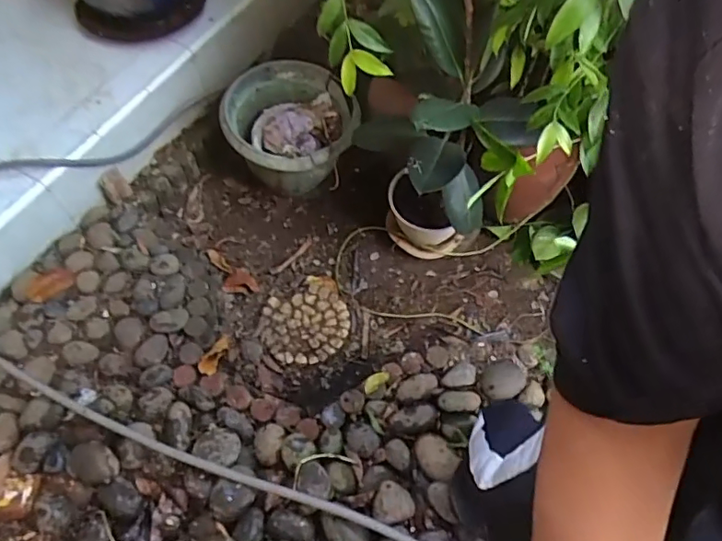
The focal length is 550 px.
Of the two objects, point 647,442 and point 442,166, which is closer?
point 647,442

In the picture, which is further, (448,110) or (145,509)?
(145,509)

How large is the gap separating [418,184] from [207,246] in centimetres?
76.0

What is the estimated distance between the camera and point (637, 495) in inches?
13.85

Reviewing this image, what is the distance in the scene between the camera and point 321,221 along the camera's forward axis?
69.68 inches

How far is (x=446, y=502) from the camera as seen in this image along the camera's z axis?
1.138 metres

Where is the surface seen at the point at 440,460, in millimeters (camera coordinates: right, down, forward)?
(176, 419, 1206)

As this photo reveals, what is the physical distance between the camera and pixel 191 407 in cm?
127.8

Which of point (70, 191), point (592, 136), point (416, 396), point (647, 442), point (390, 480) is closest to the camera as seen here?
point (647, 442)

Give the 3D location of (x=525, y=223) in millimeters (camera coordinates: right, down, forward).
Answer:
(470, -136, 1565)

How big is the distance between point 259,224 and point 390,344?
1.839 feet

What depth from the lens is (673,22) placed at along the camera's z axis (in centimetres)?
18.2

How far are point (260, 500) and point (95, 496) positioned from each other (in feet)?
1.176

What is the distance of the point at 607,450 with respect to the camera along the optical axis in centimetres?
35.7

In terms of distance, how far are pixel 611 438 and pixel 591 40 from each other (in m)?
0.799

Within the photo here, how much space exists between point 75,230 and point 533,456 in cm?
135.5

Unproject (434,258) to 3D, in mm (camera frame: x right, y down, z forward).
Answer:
(213, -33, 1592)

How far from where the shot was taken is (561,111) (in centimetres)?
92.9

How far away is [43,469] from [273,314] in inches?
25.10

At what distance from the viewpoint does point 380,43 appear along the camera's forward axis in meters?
1.102

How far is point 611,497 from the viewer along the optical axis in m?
0.353

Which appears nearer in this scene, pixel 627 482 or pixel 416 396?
pixel 627 482

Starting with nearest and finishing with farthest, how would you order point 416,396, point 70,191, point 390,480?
point 390,480 → point 416,396 → point 70,191
